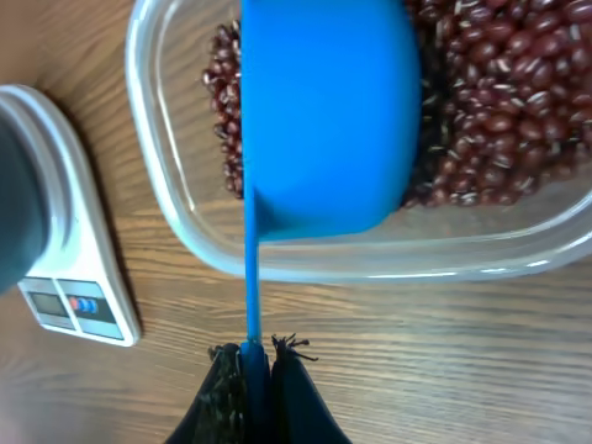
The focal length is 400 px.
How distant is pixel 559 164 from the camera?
4.51 inches

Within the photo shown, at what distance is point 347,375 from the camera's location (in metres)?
0.233

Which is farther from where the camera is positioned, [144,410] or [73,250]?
[144,410]

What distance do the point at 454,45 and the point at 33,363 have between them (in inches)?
21.54

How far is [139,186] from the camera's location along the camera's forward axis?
27.8 centimetres

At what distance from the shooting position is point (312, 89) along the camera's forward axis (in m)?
0.115

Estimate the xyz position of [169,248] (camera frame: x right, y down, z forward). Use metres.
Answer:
(-0.090, 0.019, 0.280)

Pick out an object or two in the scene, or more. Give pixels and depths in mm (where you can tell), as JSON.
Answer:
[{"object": "clear tub", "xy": [205, 236]}, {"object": "beans", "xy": [508, 111], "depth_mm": 121}, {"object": "blue scoop", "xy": [329, 117], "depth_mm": 116}]

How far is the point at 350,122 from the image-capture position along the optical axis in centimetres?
11.7

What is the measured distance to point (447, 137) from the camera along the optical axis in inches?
5.25

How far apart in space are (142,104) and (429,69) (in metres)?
0.106

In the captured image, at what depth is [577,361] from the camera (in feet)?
0.564

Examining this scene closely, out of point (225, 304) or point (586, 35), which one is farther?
point (225, 304)

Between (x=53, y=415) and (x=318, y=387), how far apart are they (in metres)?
0.413

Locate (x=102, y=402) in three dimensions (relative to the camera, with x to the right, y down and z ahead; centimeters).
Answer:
(-19.9, 18.6, 39.8)

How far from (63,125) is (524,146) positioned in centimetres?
28.8

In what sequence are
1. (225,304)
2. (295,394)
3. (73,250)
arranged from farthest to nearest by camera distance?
(73,250) → (225,304) → (295,394)

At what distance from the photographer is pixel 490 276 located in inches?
4.29
